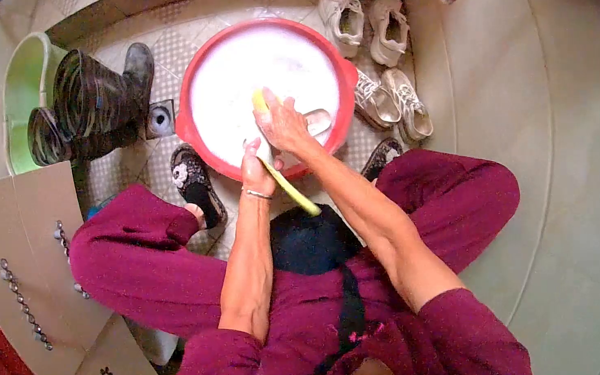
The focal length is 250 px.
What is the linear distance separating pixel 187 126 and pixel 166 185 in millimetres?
245

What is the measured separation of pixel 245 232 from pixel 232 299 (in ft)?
0.355

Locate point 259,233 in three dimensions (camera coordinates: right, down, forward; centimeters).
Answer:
(-6.5, 7.4, 39.5)

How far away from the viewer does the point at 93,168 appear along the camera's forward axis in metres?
0.630

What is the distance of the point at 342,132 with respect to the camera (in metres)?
0.576

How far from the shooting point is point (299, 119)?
0.438 metres

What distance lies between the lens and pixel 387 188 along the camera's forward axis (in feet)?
1.821

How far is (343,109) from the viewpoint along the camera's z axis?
570 millimetres

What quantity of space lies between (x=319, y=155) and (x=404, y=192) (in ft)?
0.778

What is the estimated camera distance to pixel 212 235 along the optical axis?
0.741 meters

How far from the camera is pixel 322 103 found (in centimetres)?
59.0

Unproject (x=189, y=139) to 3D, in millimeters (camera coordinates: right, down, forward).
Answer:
(-257, -112, 535)

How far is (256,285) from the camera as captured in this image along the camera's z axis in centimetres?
34.8

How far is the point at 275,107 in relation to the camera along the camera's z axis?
0.425 m

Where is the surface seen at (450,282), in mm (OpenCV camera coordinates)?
(166, 104, 225)
